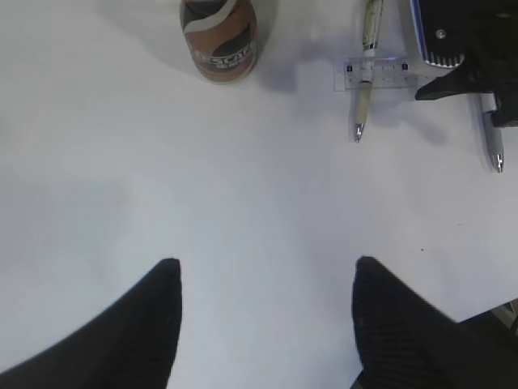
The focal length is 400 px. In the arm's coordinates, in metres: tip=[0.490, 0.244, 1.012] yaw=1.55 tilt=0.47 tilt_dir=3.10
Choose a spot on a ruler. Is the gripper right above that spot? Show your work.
Ruler: pixel (392, 73)
Going straight down, the gripper lands at: (260, 243)
Offset right in the picture ≈ 0.121 m
Offset up in the picture ≈ 0.156 m
Picture right, in the arm's axes = (cos(yaw), sin(yaw)) = (cos(1.55), sin(1.55)) = (0.021, 1.000)
Picture up, in the arm's axes = (-sin(yaw), cos(yaw)) = (-1.000, 0.021)
Move = offset right × picture right + offset up × picture up = 0.121 × (0.021, 1.000) + 0.156 × (-1.000, 0.021) = (-0.153, 0.124) m
Target = tip + move = (0.490, 0.244) + (-0.153, 0.124) = (0.337, 0.368) m
Distance to move = √((-0.153)² + 0.124²) = 0.197 m
Lined up (within 0.02 m)? 0.197 ≥ 0.02, so no
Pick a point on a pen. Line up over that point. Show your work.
Pen: pixel (371, 36)
Going straight down, the gripper lands at: (260, 243)
Offset right in the picture ≈ 0.100 m
Offset up in the picture ≈ 0.188 m
Picture right, in the arm's axes = (cos(yaw), sin(yaw)) = (cos(1.55), sin(1.55)) = (0.021, 1.000)
Picture up, in the arm's axes = (-sin(yaw), cos(yaw)) = (-1.000, 0.021)
Move = offset right × picture right + offset up × picture up = 0.100 × (0.021, 1.000) + 0.188 × (-1.000, 0.021) = (-0.186, 0.104) m
Target = tip + move = (0.490, 0.244) + (-0.186, 0.104) = (0.304, 0.348) m
Distance to move = √((-0.186)² + 0.104²) = 0.213 m
Lined up already (within 0.02 m)? 0.213 ≥ 0.02, so no
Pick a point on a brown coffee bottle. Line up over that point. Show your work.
Brown coffee bottle: pixel (220, 27)
Going straight down, the gripper lands at: (260, 243)
Offset right in the picture ≈ -0.028 m
Offset up in the picture ≈ 0.148 m
Picture right, in the arm's axes = (cos(yaw), sin(yaw)) = (cos(1.55), sin(1.55)) = (0.021, 1.000)
Picture up, in the arm's axes = (-sin(yaw), cos(yaw)) = (-1.000, 0.021)
Move = offset right × picture right + offset up × picture up = -0.028 × (0.021, 1.000) + 0.148 × (-1.000, 0.021) = (-0.149, -0.025) m
Target = tip + move = (0.490, 0.244) + (-0.149, -0.025) = (0.341, 0.219) m
Distance to move = √((-0.149)² + (-0.025)²) = 0.151 m
Lined up already (within 0.02 m)? 0.151 ≥ 0.02, so no
